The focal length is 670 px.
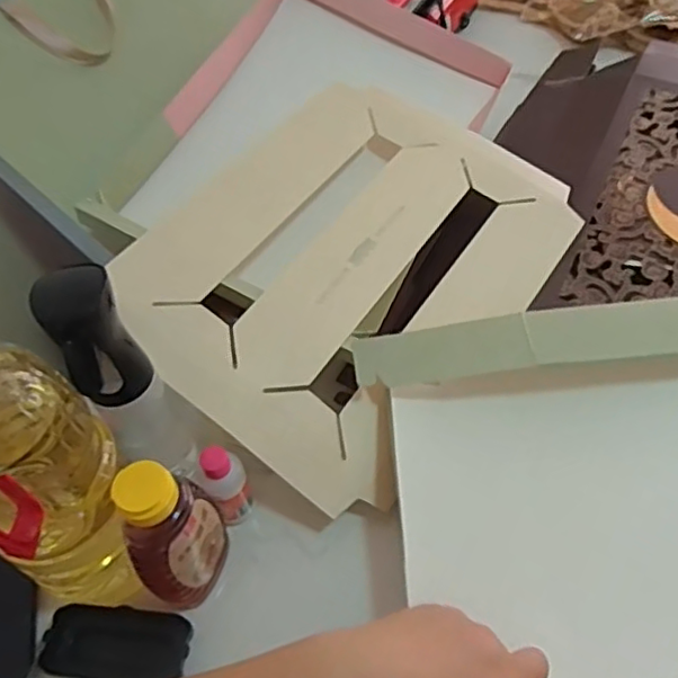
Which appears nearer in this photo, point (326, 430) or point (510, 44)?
point (326, 430)

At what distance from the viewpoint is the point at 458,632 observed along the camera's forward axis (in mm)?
384

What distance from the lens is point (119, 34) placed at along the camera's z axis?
2.518ft

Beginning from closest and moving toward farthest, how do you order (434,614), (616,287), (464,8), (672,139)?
(434,614) < (616,287) < (672,139) < (464,8)

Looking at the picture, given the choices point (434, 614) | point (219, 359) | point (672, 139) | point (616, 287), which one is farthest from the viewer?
point (672, 139)

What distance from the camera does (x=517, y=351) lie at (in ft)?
1.860

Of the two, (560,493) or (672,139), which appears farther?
(672,139)

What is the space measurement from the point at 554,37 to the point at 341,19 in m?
0.383

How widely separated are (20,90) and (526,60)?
28.90 inches

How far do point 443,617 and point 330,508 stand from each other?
0.179 metres

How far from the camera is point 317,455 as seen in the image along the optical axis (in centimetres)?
56.4

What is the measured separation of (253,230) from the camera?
63.3cm

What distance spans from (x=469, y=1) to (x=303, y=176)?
545 mm

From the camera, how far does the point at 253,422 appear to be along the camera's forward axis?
0.558 m

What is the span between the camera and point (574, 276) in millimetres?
666

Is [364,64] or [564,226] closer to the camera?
[564,226]

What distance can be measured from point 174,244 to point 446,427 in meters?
0.289

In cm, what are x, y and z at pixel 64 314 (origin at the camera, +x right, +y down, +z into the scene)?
(-17.8, -1.6, 43.7)

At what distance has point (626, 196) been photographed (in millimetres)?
715

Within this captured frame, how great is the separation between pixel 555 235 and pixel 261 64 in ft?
1.239

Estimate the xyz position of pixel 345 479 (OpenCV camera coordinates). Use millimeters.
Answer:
(5, 117, 564)

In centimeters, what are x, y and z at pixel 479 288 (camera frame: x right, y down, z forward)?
(13.6, -4.8, 65.1)

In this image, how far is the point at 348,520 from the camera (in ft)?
1.916
